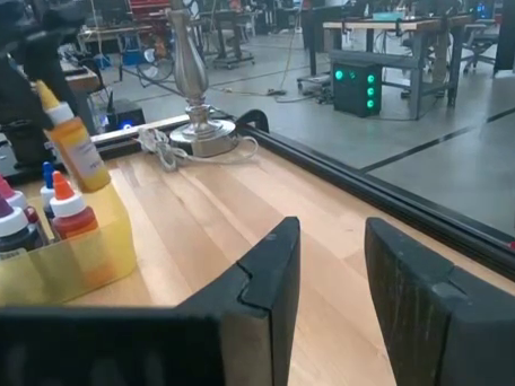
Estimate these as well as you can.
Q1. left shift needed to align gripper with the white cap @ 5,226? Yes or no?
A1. Yes.

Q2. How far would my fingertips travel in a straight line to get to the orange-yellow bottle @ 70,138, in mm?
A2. Approx. 328 mm.

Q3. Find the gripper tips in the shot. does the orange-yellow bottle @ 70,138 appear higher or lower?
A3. Higher.

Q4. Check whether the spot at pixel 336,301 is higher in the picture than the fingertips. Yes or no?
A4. No.

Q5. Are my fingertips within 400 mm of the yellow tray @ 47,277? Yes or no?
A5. Yes.

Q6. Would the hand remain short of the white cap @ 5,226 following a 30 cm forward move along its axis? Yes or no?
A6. No.

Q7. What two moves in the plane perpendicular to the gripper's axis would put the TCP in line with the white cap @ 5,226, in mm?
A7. 258 mm left, 89 mm down.

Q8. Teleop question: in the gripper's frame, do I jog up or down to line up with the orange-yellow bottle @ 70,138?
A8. Down.

